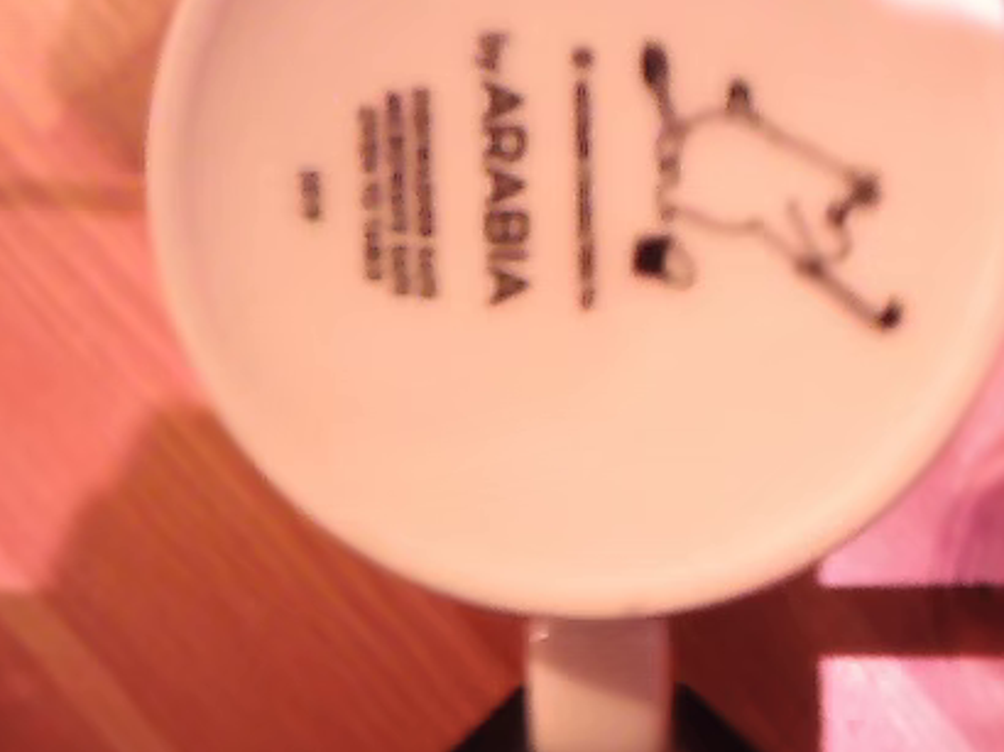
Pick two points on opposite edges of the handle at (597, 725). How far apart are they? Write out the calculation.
Real size ≈ 1.4 cm
Opposite edges: (530, 725), (669, 725)
Size in the image = 669 - 530 = 139 px
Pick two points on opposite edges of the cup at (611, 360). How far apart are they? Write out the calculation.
Real size ≈ 6.2 cm
Opposite edges: (192, 360), (992, 360)
Size in the image = 992 - 192 = 800 px
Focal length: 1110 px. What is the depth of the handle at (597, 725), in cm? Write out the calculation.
Depth = focal length * real size / size in the image = 1110 * 1.4 / 139 = 11.2 cm
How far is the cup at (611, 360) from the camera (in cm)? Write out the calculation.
Depth = focal length * real size / size in the image = 1110 * 6.2 / 800 = 8.6 cm
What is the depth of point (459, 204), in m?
0.087
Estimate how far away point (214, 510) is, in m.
0.168
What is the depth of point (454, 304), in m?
0.087
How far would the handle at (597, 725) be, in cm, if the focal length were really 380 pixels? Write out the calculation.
Depth = focal length * real size / size in the image = 380 * 1.4 / 139 = 3.8 cm
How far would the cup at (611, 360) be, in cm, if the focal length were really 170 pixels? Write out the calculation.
Depth = focal length * real size / size in the image = 170 * 6.2 / 800 = 1.3 cm
